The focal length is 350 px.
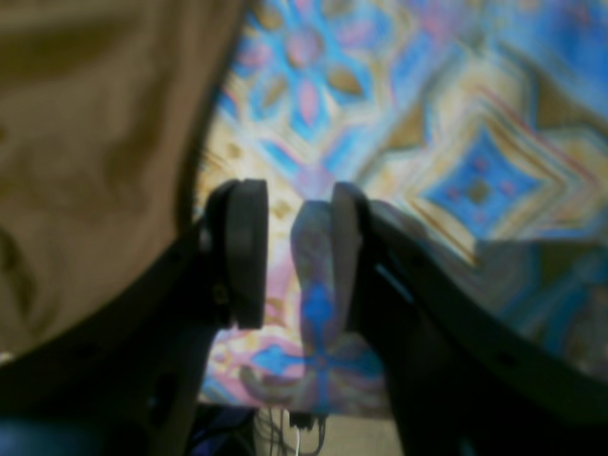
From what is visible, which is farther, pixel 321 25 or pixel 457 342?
pixel 321 25

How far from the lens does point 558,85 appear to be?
0.127m

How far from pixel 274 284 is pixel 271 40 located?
0.107 m

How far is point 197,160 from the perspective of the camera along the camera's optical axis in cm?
15.7

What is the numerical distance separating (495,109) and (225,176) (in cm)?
11.3

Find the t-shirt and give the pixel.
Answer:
[33,158]

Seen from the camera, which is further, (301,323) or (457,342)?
(301,323)

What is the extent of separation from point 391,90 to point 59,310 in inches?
7.44

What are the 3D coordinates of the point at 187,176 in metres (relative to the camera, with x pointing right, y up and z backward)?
(-0.051, 0.023, -0.151)

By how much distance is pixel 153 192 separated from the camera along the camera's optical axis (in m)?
0.153

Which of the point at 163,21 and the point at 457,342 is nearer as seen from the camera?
the point at 457,342

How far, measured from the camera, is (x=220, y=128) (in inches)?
6.22

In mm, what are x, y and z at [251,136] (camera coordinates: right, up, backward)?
(-24, 41, -155)

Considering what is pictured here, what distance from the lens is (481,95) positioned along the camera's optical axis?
0.133 m

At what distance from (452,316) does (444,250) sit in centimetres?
7.8

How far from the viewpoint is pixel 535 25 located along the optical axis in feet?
0.423

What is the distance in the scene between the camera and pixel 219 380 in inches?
6.46

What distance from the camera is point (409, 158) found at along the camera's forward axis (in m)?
0.140
